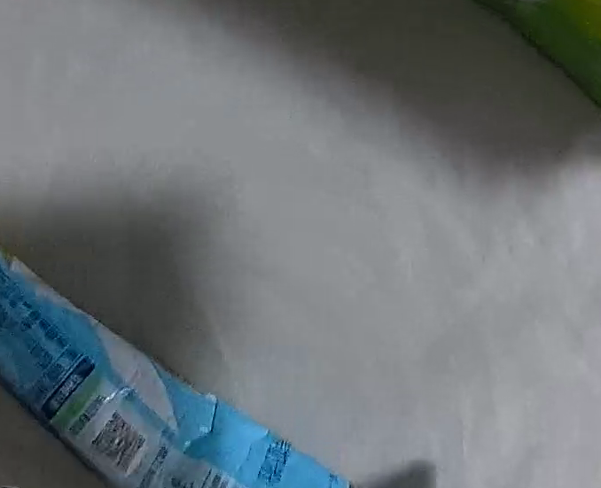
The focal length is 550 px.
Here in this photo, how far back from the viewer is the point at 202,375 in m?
0.109

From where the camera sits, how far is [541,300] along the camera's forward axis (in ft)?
0.402

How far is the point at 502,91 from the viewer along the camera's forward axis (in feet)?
0.401

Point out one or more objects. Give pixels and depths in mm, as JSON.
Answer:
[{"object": "long light-blue snack packet", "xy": [107, 393], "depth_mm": 93}, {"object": "white sheet", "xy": [533, 287], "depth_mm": 122}]

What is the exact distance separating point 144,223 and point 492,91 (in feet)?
0.277

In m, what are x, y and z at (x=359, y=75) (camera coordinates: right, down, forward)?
(0.013, -0.037, 0.116)

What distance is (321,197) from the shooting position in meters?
0.114

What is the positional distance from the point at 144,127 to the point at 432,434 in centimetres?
9.2

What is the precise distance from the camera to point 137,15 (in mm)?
108

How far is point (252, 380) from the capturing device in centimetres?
11.1

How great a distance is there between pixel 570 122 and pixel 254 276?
0.088m

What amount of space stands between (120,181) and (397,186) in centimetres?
5.8

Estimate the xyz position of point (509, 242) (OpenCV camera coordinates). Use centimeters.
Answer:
(4.8, -0.2, 12.1)

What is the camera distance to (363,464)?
11.4cm

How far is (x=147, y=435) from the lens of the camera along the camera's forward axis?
9.4cm
